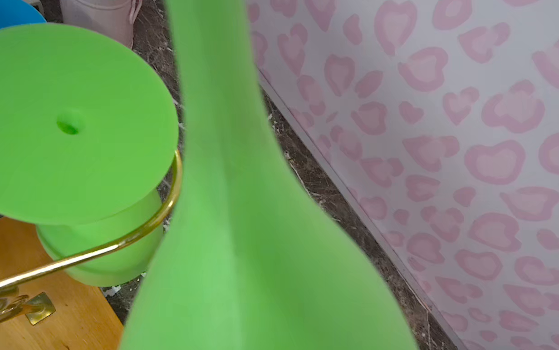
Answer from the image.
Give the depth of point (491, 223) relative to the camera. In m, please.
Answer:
0.494 m
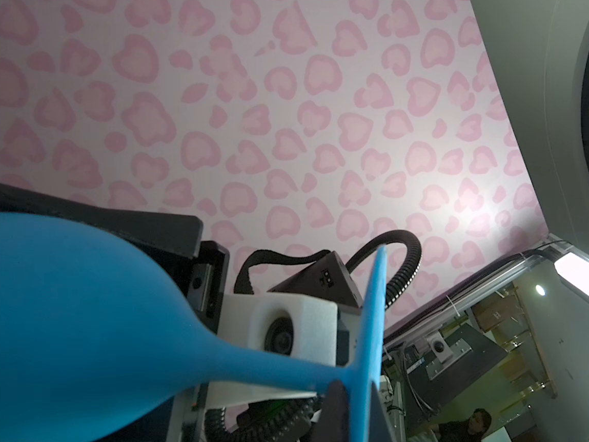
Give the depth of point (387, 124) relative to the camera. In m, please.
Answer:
0.661 m
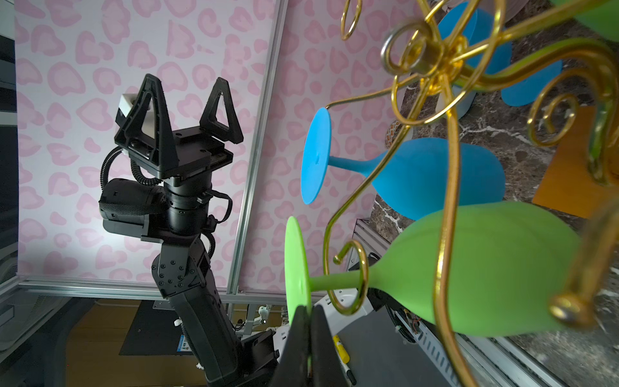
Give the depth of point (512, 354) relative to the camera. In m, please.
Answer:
0.307 m
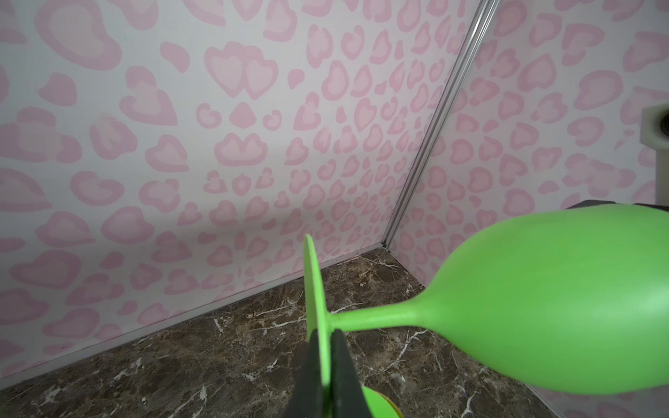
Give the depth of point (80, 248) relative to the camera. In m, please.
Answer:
0.382 m
